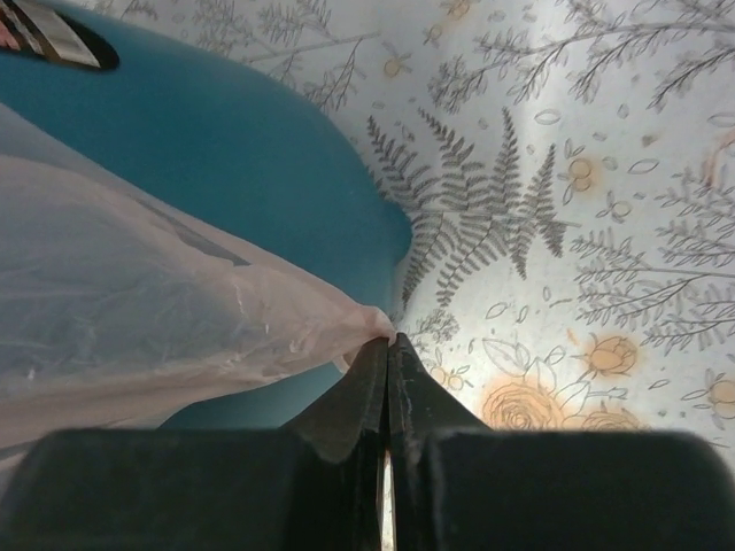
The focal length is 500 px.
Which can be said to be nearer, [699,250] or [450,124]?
[699,250]

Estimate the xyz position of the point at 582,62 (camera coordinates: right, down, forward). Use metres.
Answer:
(0.090, -0.089, 0.203)

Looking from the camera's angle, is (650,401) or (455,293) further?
(455,293)

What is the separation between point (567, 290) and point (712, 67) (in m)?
0.103

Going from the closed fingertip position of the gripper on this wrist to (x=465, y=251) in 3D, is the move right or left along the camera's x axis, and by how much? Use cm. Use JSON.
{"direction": "right", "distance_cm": 4.2}

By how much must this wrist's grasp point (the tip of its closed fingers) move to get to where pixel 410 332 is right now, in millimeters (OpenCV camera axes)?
(17, 11, 119)

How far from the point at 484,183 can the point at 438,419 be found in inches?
6.81

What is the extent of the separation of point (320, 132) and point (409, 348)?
0.113 metres

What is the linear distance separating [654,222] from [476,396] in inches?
4.67

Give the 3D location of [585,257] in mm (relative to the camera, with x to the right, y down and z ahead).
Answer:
(96, -8, 214)

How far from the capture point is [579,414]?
0.742 feet

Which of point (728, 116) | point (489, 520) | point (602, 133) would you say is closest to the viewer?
point (489, 520)

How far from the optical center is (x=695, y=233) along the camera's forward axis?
0.191m

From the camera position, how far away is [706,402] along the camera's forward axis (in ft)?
0.647

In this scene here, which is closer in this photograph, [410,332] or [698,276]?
[698,276]

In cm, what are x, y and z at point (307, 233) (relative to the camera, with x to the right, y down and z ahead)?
(-2.1, -1.5, 17.8)

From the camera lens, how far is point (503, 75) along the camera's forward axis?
221 mm

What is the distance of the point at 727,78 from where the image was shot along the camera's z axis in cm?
17.8

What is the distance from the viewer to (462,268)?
0.247 meters

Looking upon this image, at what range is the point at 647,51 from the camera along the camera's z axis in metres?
0.190

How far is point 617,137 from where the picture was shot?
20.1 centimetres

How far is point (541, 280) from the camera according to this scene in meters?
0.226

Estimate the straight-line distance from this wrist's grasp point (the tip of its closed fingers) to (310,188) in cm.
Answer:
6.8

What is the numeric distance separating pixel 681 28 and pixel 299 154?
0.153 metres

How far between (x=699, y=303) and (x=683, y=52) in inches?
3.88

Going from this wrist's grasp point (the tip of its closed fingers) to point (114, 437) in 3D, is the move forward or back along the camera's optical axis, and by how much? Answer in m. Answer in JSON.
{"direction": "back", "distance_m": 0.115}

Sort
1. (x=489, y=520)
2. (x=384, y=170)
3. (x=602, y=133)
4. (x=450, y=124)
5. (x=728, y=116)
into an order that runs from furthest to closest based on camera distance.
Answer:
(x=384, y=170) → (x=450, y=124) → (x=602, y=133) → (x=728, y=116) → (x=489, y=520)
